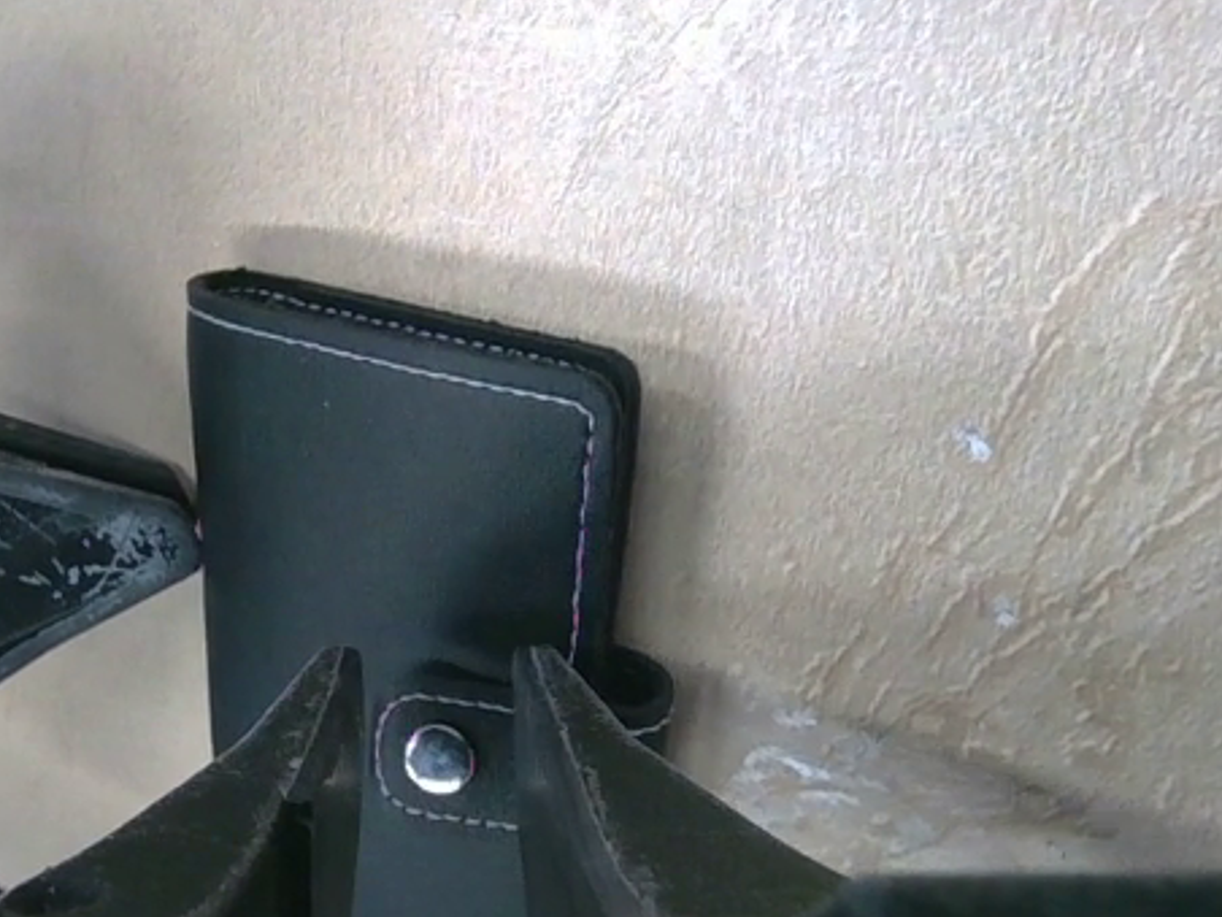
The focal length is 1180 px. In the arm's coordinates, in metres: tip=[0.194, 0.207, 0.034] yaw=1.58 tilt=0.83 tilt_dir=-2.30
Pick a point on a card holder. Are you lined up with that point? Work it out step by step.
Card holder: at (404, 501)
Where the gripper would land if it went straight down: (486, 639)
Gap right in the image ≈ -0.014 m
Gap up in the image ≈ 0.016 m
Image right, in the arm's axes = (cos(yaw), sin(yaw)) = (cos(1.58), sin(1.58)) = (-0.009, 1.000)
Image up, in the arm's axes = (-sin(yaw), cos(yaw)) = (-1.000, -0.009)
Move = gap right × image right + gap up × image up = -0.014 × (-0.009, 1.000) + 0.016 × (-1.000, -0.009) = (-0.016, -0.014) m
Goal = tip + move = (0.194, 0.207) + (-0.016, -0.014) = (0.178, 0.193) m
Length of the move = √((-0.016)² + (-0.014)²) = 0.021 m
Lined up (within 0.02 m)? 0.021 ≥ 0.02, so no
